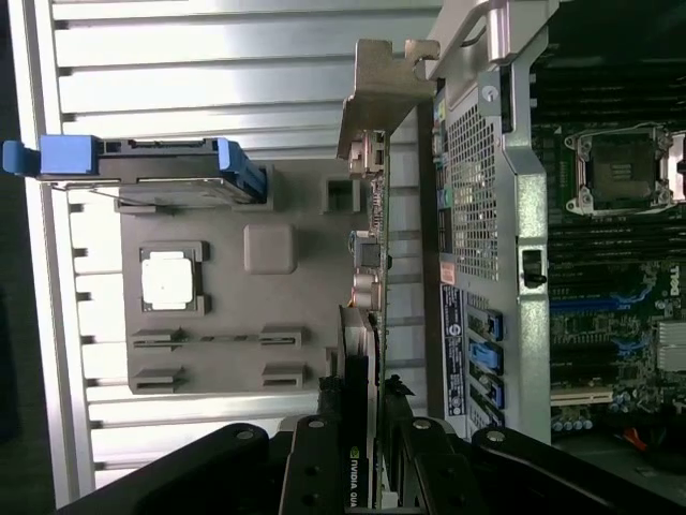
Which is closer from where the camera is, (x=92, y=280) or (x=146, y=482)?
(x=146, y=482)

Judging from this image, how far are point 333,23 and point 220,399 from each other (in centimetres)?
35.7

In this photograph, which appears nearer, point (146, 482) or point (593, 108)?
point (146, 482)

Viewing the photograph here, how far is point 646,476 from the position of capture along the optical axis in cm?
32.2

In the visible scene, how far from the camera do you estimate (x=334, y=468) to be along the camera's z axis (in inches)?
3.37

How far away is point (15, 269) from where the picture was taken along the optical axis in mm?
1215

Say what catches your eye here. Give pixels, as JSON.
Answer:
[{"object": "gpu", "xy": [372, 215]}]

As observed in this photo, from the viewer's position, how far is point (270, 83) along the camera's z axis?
1.232 ft

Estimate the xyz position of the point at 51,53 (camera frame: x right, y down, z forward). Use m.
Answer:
(-0.258, -0.186, 0.371)

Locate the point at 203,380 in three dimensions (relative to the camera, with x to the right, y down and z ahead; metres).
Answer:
(-0.126, 0.107, 0.381)

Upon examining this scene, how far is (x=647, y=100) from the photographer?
1.197ft

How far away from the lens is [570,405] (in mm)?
368

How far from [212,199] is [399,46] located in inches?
8.58

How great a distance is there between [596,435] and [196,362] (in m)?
0.368

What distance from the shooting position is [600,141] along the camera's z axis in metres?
0.366

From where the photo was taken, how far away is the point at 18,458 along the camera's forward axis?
1.275 meters

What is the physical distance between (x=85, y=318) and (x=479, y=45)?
390mm

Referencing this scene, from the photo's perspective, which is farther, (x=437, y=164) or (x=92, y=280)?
(x=92, y=280)
